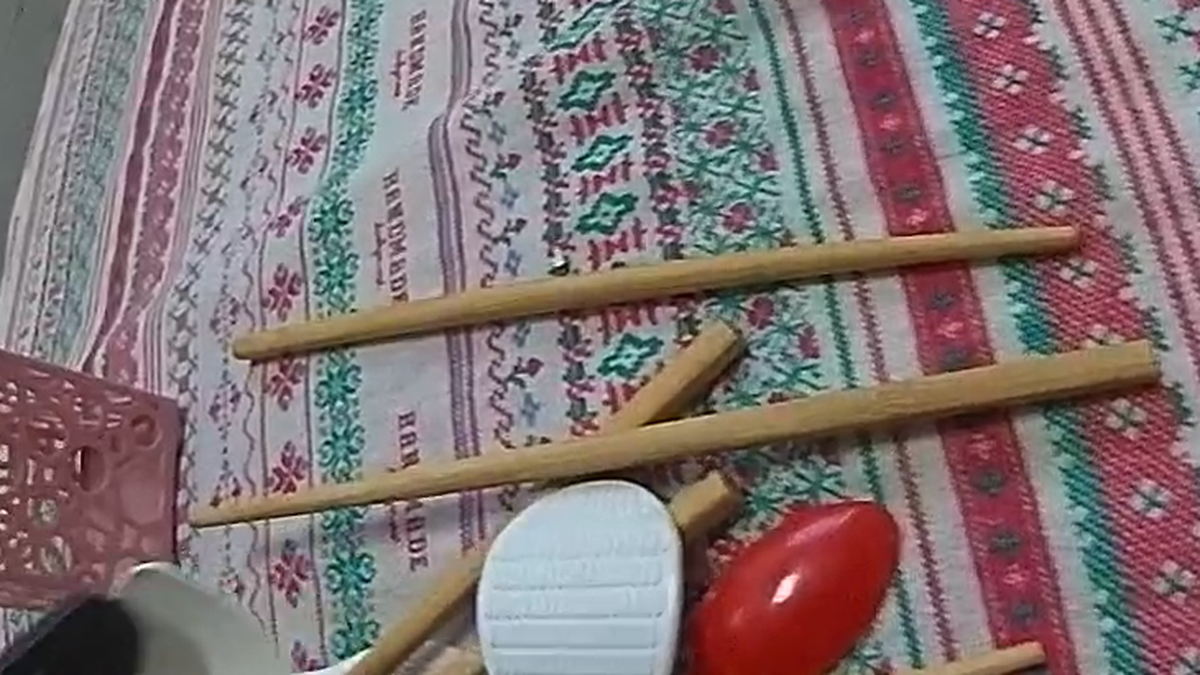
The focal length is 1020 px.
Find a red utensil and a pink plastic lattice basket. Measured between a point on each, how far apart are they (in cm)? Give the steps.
Red utensil: at (798, 593), depth ≈ 18.5 cm
Pink plastic lattice basket: at (2, 473), depth ≈ 23.3 cm
Gap across the image ≈ 22.2 cm
Depth gap = 23.3 - 18.5 = 4.8 cm
Straight-line distance = √(gap across the image² + depth gap²) = √(22.2² + 4.8²) = 22.7 cm
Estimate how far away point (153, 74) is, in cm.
39.0
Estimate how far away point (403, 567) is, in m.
0.240
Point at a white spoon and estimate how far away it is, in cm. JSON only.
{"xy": [577, 608], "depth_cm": 19.4}
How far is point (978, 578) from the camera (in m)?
0.177
